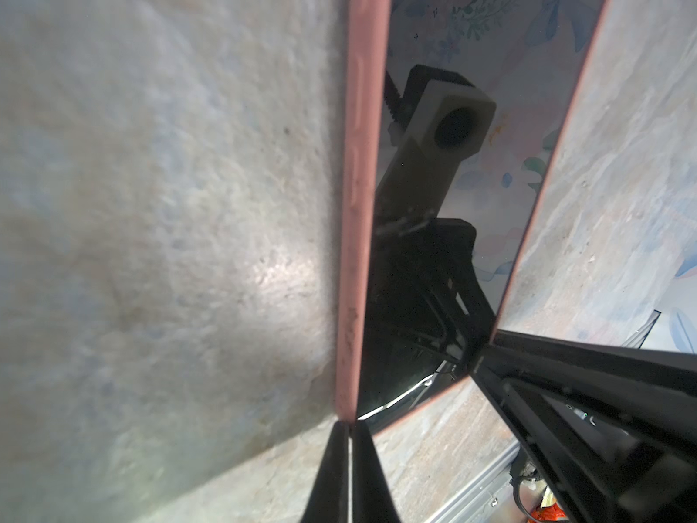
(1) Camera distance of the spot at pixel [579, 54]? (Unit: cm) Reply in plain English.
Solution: Looking through the camera, the spot at pixel [579, 54] is about 9.3 cm away.
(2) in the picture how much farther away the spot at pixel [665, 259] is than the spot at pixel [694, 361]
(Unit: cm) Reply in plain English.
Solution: The distance from the camera to the spot at pixel [665, 259] minus the distance to the spot at pixel [694, 361] comes out to 23.3 cm.
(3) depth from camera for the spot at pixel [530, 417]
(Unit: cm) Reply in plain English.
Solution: From the lens, the spot at pixel [530, 417] is about 10.9 cm away.
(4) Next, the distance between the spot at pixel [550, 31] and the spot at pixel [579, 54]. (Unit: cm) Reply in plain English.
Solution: The spot at pixel [579, 54] lies at a distance from the spot at pixel [550, 31] of about 1.9 cm.
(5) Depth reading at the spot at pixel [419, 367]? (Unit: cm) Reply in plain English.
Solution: Seen from the camera, the spot at pixel [419, 367] lies at a depth of 10.5 cm.
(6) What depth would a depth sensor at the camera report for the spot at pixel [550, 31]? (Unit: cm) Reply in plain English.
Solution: The camera is separated from the spot at pixel [550, 31] by 8.3 cm.
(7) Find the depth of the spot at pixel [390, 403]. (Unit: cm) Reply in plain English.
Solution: Looking through the camera, the spot at pixel [390, 403] is about 10.3 cm away.
